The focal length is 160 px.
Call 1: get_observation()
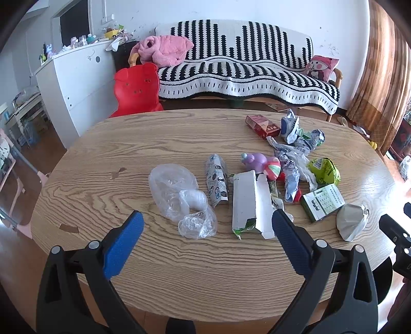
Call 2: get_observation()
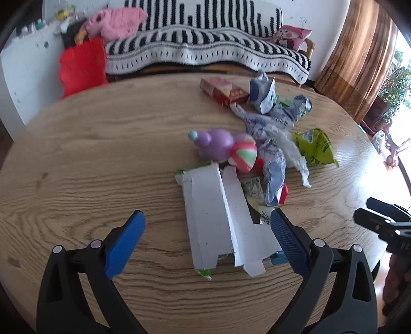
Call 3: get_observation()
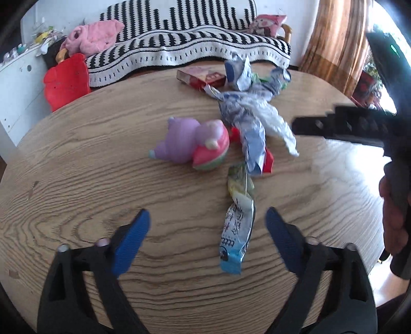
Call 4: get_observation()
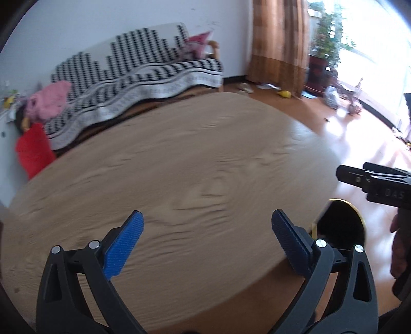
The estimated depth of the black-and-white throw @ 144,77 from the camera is 870 millimeters.
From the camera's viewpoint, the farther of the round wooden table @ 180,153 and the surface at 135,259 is the round wooden table @ 180,153.
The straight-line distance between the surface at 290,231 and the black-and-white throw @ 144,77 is 1116 millimeters.
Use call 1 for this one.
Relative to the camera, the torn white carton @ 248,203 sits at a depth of 219 millimeters.
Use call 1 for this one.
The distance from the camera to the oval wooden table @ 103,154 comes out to 363 millimeters.
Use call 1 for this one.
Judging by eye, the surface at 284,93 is 878 millimeters from the camera.
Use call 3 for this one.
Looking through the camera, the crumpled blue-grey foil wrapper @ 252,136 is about 157 millimeters away.
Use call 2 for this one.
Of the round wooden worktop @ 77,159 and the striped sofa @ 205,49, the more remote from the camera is the striped sofa.
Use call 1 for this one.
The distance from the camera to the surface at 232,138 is 384 millimeters.
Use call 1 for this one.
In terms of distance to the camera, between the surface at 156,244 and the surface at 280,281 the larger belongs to the surface at 156,244.
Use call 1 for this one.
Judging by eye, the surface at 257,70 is 892 millimeters from the camera.
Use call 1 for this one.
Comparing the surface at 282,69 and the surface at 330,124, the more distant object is the surface at 282,69.
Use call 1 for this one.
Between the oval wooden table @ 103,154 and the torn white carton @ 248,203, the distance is 380 millimeters.
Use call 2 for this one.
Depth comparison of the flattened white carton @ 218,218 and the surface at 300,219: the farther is the surface at 300,219.
